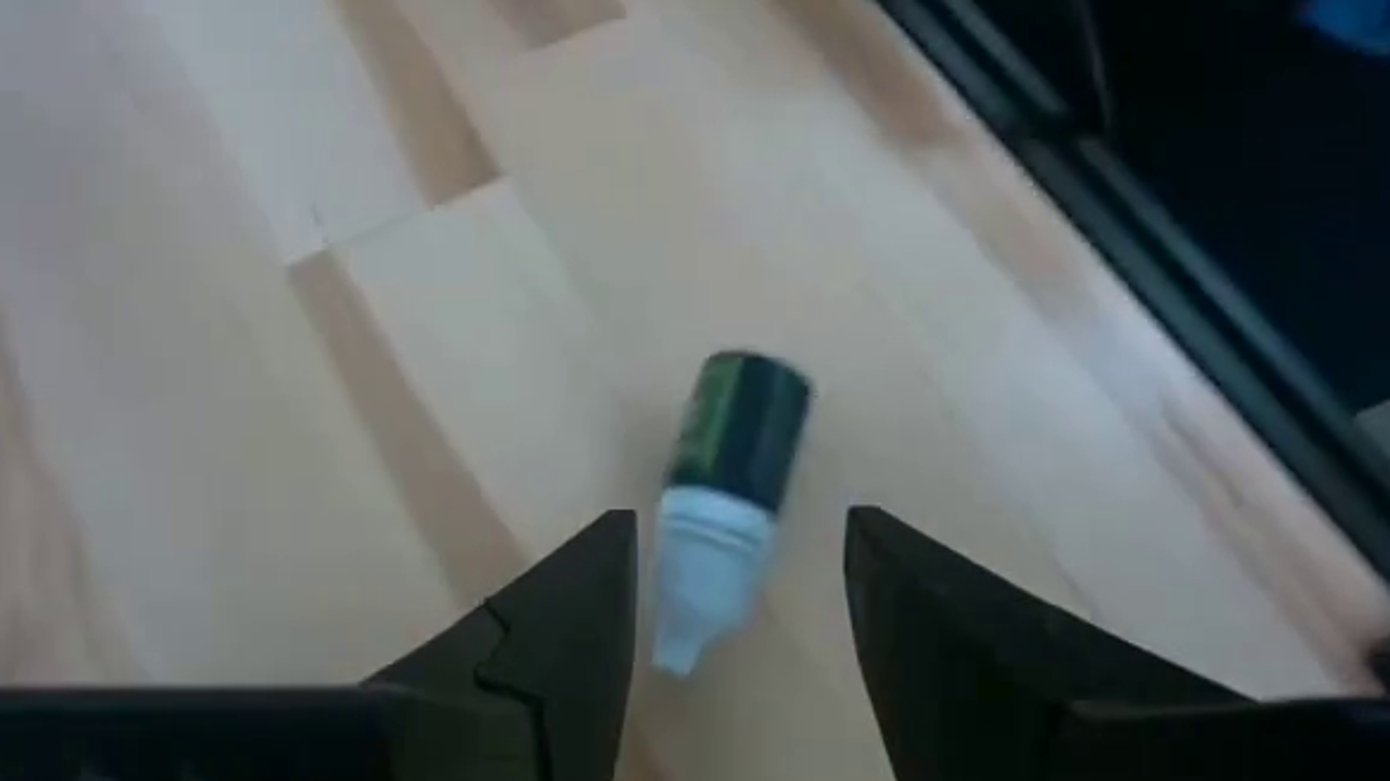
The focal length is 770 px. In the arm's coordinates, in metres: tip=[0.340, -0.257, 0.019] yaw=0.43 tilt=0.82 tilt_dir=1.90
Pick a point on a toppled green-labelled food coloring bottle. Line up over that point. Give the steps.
Toppled green-labelled food coloring bottle: at (722, 501)
Going straight down, the gripper lands at: (742, 554)
Offset right in the picture ≈ -0.002 m
Offset up in the picture ≈ 0.008 m
Picture right, in the arm's axes = (cos(yaw), sin(yaw)) = (cos(0.43), sin(0.43)) = (0.909, 0.417)
Picture up, in the arm's axes = (-sin(yaw), cos(yaw)) = (-0.417, 0.909)
Move = offset right * picture right + offset up * picture up = -0.002 * (0.909, 0.417) + 0.008 * (-0.417, 0.909) = (-0.005, 0.006) m
New position = tip + move = (0.340, -0.257) + (-0.005, 0.006) = (0.335, -0.251) m
Length of the move = sqrt((-0.005)^2 + 0.006^2) = 0.008 m
Lined up to begin with (within 0.02 m)? 0.008 < 0.02, so yes
